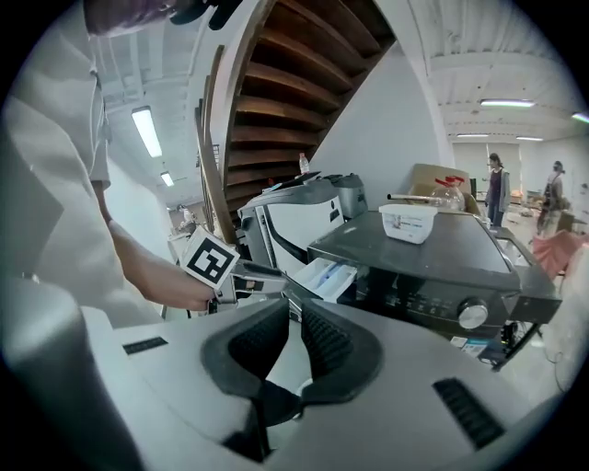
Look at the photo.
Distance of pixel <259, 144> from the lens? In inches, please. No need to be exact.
Around 50 in.
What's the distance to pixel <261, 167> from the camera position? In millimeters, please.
1677 mm, roughly.
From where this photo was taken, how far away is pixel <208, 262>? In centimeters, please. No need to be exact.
Approximately 18 cm.
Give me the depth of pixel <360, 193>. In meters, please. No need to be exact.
Roughly 1.30 m.
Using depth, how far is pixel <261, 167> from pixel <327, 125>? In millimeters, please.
Roughly 990 mm in a straight line.
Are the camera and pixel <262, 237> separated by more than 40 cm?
Yes.
